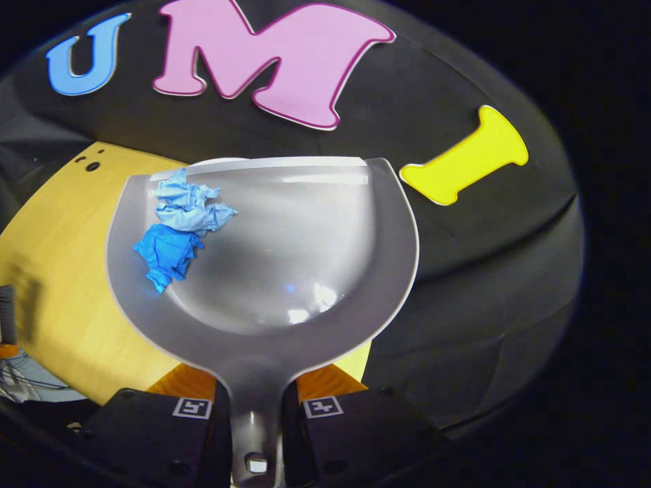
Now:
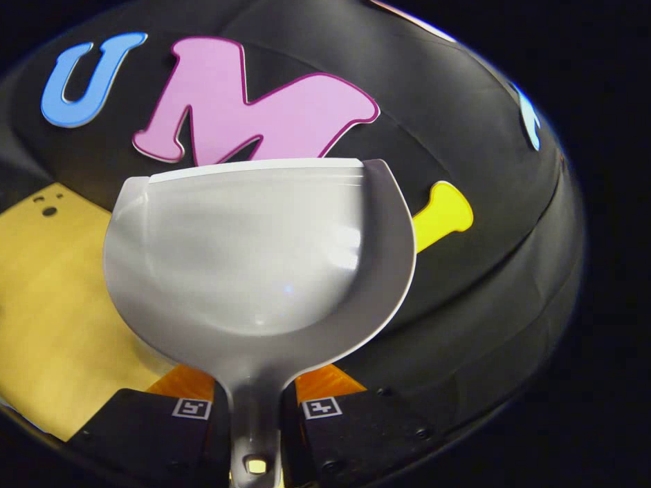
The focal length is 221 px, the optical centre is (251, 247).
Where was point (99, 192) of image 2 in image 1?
[136, 138]
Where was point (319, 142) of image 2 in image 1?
[341, 61]
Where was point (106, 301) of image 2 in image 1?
hidden
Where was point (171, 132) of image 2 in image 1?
[187, 71]
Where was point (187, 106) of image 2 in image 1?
[196, 47]
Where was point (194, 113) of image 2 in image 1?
[205, 51]
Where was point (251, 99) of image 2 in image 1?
[256, 30]
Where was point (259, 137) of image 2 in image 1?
[277, 59]
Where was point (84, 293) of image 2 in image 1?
hidden
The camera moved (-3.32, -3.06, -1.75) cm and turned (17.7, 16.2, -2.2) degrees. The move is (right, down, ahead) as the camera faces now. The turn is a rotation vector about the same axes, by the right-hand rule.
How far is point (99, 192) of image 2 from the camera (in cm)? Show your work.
Match in image 1: (136, 138)
Lens distortion: too large to triangulate
Depth ≈ 48.3 cm
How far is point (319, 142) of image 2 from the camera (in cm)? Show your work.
Match in image 1: (341, 61)
Lens distortion: too large to triangulate
Depth ≈ 26.4 cm
